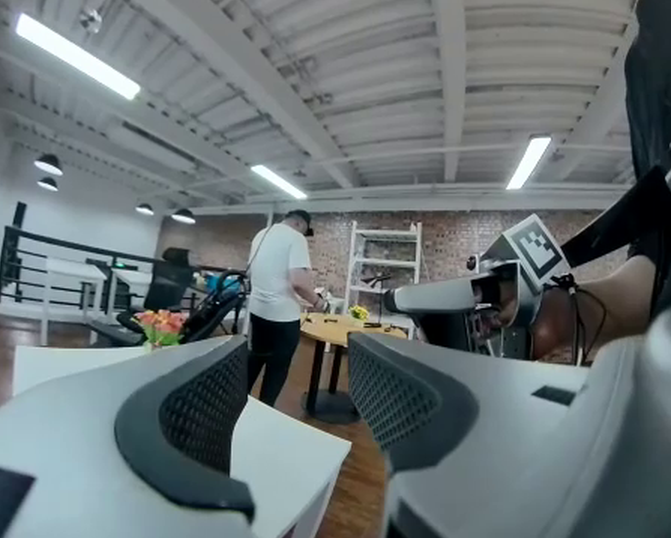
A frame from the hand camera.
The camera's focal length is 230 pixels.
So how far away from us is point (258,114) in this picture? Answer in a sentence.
From the viewpoint of this photo, point (258,114) is 2.23 m away.
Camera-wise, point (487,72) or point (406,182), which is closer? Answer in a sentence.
Looking at point (487,72) and point (406,182), the camera sits closer to point (487,72).
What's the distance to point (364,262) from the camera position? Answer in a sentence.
By my estimate, point (364,262) is 3.66 m from the camera.
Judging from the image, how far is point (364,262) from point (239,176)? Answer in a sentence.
The Euclidean distance from point (364,262) to point (239,176) measures 2.62 m.
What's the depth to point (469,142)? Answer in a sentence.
The distance from the camera to point (469,142) is 2.51 m.
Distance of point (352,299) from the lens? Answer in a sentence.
Point (352,299) has a depth from the camera of 3.72 m.
